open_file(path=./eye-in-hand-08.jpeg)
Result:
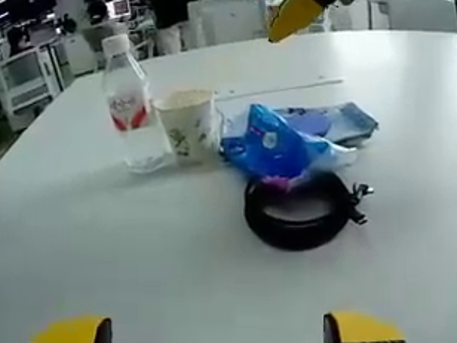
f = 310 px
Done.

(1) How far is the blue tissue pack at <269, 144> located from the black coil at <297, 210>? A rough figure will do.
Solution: About 90 mm apart.
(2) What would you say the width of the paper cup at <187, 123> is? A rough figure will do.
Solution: About 68 mm.
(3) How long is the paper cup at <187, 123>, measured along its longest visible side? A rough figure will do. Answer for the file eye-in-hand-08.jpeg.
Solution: Around 97 mm, longest side.
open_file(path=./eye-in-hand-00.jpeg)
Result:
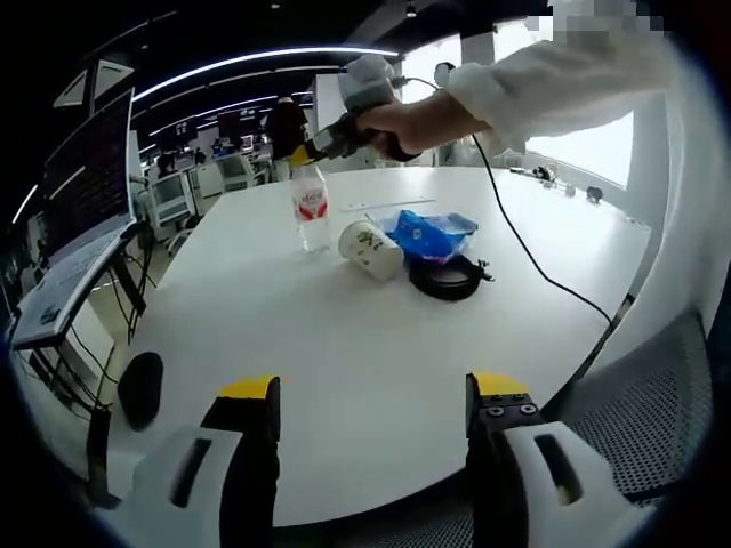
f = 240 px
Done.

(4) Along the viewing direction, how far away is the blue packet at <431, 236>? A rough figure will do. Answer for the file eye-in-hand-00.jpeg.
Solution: It's about 382 mm away.
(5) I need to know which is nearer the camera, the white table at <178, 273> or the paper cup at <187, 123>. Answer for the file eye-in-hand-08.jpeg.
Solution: The white table is the nearer one.
